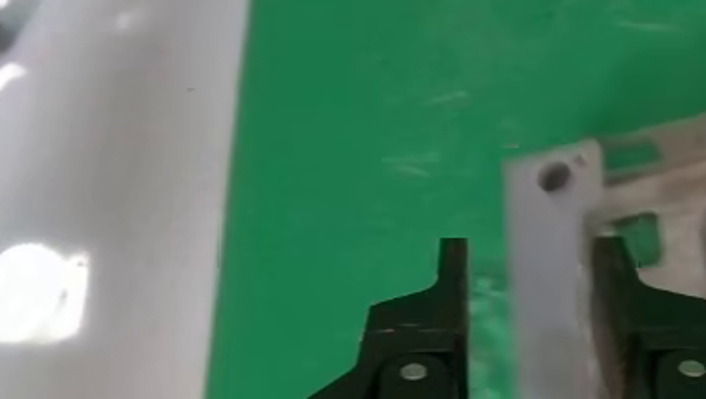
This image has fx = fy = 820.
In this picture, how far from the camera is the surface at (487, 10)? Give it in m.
0.277 meters.
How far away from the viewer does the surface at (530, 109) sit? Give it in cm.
25.3 centimeters.
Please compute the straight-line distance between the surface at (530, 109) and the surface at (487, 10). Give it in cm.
4.5 centimeters.
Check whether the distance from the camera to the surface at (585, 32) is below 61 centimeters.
Yes.
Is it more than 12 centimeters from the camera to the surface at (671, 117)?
Yes.
